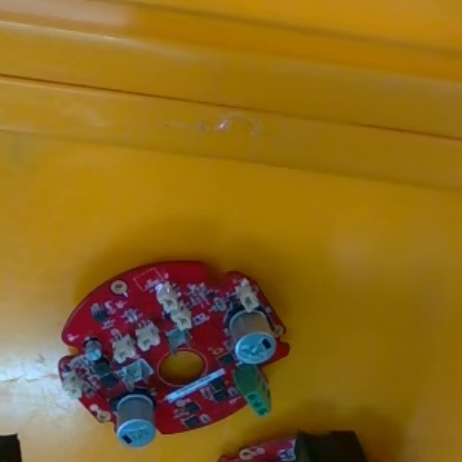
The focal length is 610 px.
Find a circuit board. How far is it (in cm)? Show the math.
Location: (119, 338)
Opposite edges: (62, 382), (272, 312)
Apparent span = sqrt((272 - 62)^2 + (382 - 312)^2) = 221 px
Physical span ≈ 9.0 cm
Depth = focal length * physical span / apparent span = 610 * 9.0 / 221 = 24.8 cm
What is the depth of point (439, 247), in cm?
24.6
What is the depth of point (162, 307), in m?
0.237
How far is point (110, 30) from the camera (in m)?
0.166
